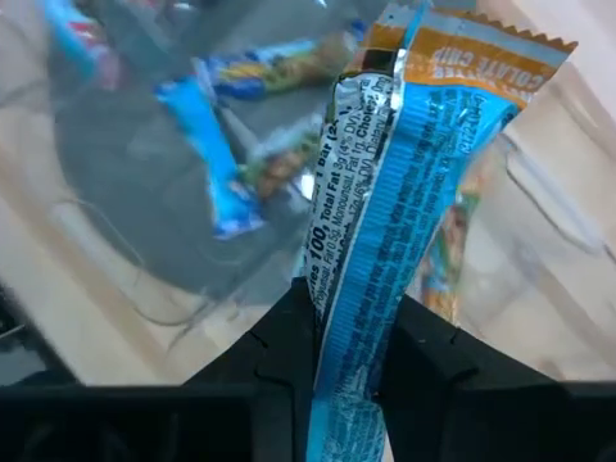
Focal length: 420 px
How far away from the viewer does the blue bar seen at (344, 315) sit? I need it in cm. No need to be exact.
It's about 8 centimeters away.
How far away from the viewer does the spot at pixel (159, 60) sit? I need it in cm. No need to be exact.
It's about 35 centimeters away.
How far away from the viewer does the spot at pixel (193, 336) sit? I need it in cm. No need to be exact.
It's about 38 centimeters away.
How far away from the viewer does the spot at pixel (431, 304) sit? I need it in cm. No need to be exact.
It's about 32 centimeters away.
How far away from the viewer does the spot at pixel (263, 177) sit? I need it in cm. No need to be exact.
It's about 33 centimeters away.
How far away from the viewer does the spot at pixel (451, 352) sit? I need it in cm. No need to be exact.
It's about 7 centimeters away.
